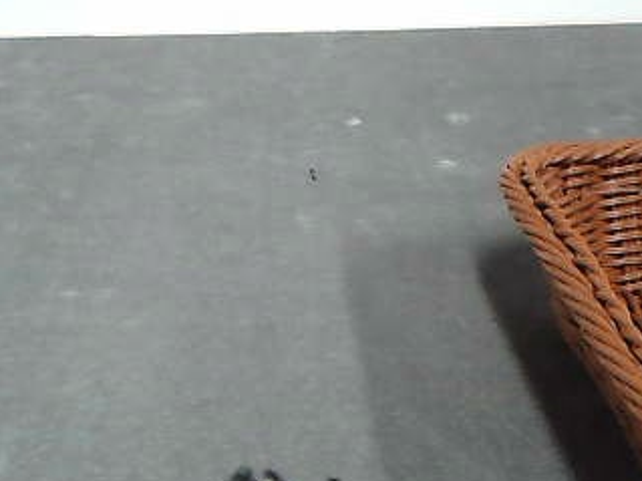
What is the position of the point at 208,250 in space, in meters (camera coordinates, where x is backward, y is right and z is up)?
(-0.437, -0.054, -0.005)

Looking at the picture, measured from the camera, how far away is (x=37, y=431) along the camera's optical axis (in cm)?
31.8

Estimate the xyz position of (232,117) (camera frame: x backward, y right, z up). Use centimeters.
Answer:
(-59.2, -5.7, 7.9)

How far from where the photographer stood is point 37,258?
0.43 metres

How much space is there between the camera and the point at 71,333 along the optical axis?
37.4 centimetres

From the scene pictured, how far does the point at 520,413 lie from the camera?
1.090ft

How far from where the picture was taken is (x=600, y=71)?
0.67 metres

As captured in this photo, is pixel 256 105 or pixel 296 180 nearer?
pixel 296 180

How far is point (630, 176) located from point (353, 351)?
13.4 cm

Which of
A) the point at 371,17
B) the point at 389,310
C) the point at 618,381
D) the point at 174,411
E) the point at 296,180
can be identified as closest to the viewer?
the point at 618,381

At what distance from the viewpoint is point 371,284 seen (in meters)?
0.41

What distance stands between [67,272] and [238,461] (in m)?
0.15

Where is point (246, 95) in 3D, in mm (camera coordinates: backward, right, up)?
(-626, -51, 98)

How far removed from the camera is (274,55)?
2.306 ft

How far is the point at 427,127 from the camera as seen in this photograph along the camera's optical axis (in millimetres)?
578

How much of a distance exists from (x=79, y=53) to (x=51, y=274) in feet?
1.12

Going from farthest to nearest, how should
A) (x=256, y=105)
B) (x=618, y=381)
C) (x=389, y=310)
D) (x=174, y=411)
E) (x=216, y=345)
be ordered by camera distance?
(x=256, y=105) > (x=389, y=310) > (x=216, y=345) > (x=174, y=411) > (x=618, y=381)

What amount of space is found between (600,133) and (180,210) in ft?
0.86

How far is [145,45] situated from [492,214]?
36.9 centimetres

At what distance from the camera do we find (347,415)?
32.9 cm

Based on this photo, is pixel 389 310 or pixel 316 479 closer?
pixel 316 479

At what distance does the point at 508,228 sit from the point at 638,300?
9.0 cm

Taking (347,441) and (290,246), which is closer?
(347,441)
